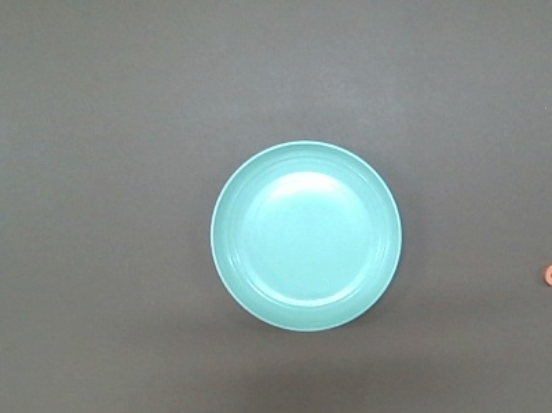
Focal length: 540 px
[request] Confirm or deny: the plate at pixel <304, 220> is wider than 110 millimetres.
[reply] Yes.
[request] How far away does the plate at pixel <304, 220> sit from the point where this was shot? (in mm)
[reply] Around 573 millimetres.
